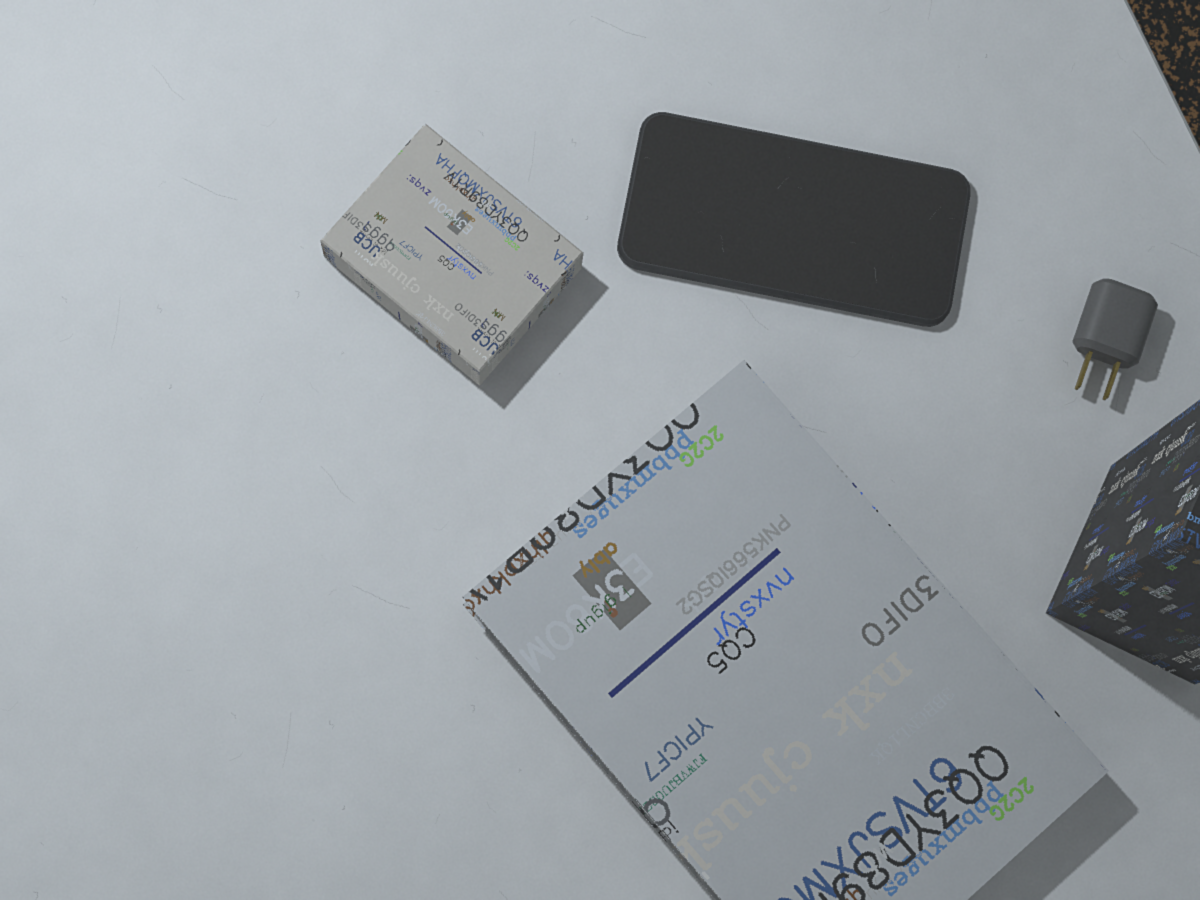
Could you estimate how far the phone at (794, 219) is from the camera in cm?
107.4
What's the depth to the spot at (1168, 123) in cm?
109.9
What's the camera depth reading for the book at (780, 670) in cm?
102.0
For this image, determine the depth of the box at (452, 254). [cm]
104.4
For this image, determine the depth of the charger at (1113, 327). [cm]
106.1
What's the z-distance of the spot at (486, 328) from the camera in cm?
103.9
